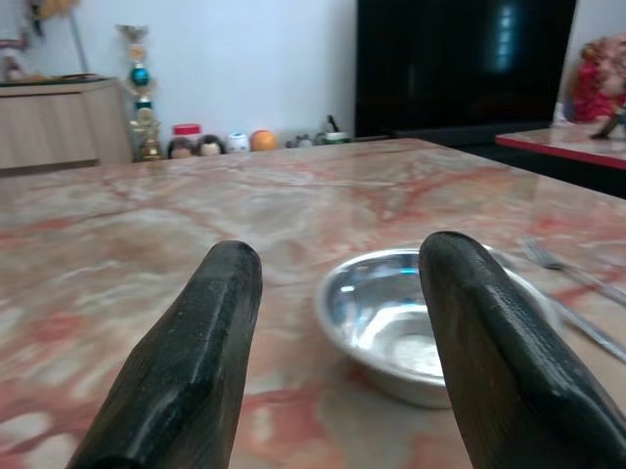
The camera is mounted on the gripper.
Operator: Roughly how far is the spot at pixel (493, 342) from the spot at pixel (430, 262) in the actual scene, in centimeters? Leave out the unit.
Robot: 3.5
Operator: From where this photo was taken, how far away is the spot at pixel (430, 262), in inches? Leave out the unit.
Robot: 3.8
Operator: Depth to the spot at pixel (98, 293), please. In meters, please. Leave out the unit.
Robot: 0.369
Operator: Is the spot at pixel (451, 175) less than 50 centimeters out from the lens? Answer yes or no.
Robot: No.
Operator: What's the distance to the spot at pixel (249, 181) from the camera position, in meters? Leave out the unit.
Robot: 0.708
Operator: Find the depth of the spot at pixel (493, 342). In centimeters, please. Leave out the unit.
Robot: 6.4
